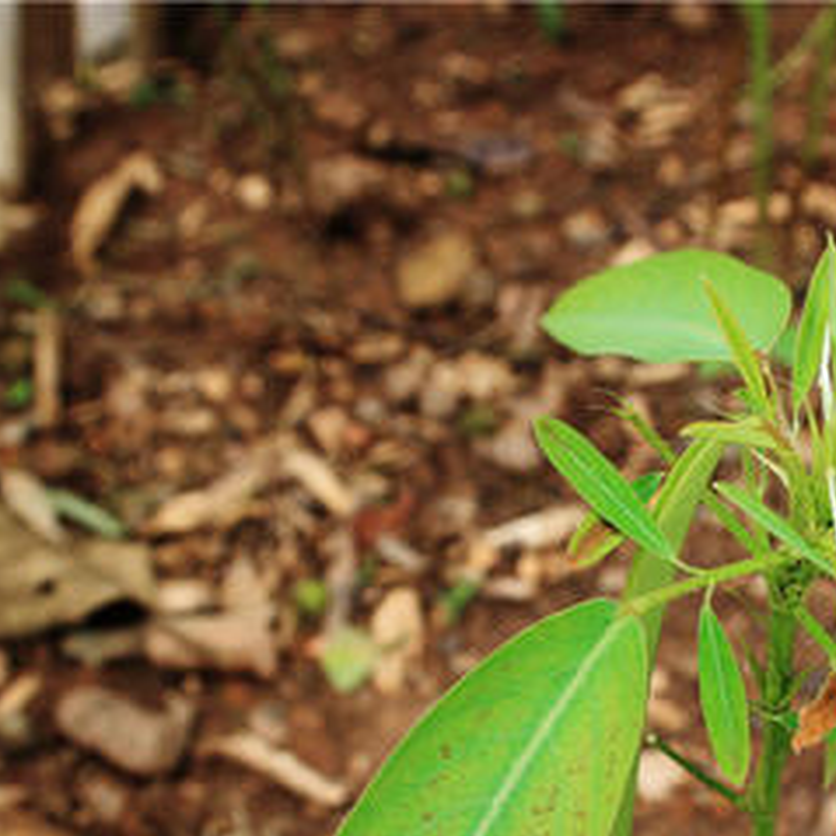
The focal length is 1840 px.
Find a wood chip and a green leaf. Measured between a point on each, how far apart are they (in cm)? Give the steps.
Wood chip: pixel (281, 767), depth ≈ 51.1 cm
Green leaf: pixel (627, 785), depth ≈ 26.6 cm
Difference in the image plane ≈ 9.0 cm
Depth difference = 51.1 - 26.6 = 24.5 cm
Total distance = sqrt(difference in the image plane^2 + depth difference^2) = sqrt(9.0^2 + 24.5^2) = 26.1 cm
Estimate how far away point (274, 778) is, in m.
0.51
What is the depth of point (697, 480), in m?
0.27
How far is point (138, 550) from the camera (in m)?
0.55
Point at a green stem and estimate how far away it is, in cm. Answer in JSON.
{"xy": [767, 830], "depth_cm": 31.2}
